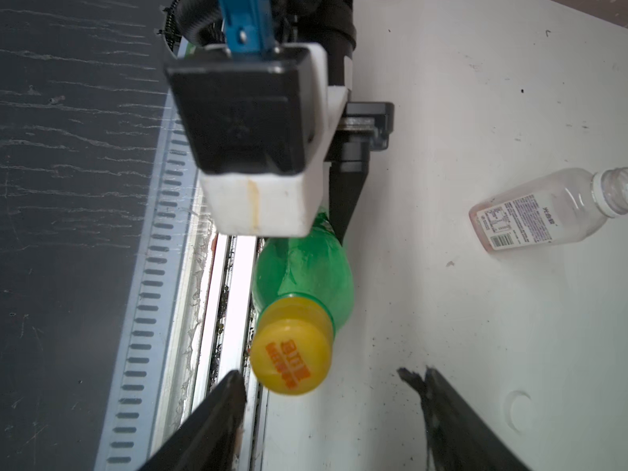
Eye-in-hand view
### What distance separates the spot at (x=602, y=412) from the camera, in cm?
Around 34.0 centimeters.

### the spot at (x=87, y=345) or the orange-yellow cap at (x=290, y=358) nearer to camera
The orange-yellow cap at (x=290, y=358).

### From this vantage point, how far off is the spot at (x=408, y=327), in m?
Around 0.314 meters.

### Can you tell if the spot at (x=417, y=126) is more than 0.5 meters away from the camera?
No.

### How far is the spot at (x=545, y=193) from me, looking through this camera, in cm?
Around 24.8 centimeters.

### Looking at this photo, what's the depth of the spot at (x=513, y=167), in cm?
Around 37.7 centimeters.

